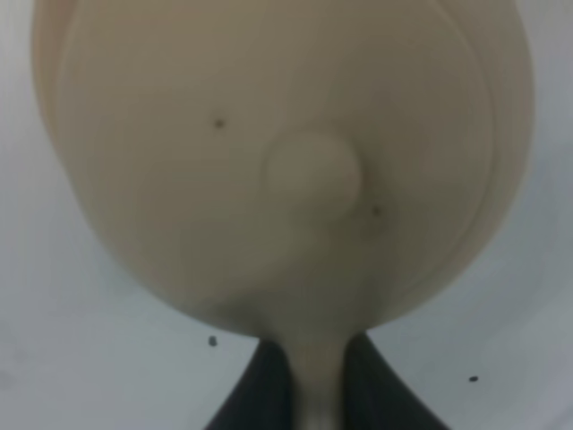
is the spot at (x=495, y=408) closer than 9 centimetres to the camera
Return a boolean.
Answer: false
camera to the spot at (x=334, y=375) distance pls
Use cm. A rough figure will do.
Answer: About 11 centimetres from the camera.
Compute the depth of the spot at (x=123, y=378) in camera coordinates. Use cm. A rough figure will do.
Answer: Approximately 17 centimetres.
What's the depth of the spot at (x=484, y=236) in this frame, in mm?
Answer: Roughly 169 millimetres from the viewpoint.
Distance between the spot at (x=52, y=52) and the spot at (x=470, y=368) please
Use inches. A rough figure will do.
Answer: About 6 inches apart.
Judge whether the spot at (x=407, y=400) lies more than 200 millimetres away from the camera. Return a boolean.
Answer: false
